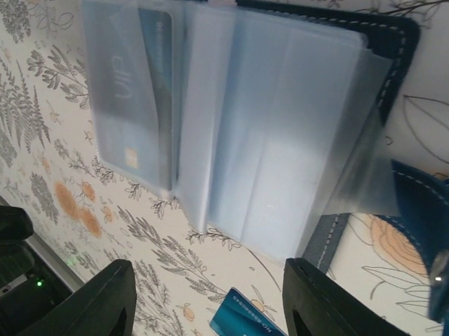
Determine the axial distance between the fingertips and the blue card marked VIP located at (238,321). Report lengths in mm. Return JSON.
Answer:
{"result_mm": 59}
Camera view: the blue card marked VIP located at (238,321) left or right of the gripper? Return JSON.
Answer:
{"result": "right"}
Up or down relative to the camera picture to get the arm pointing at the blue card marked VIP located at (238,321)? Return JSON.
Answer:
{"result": "down"}
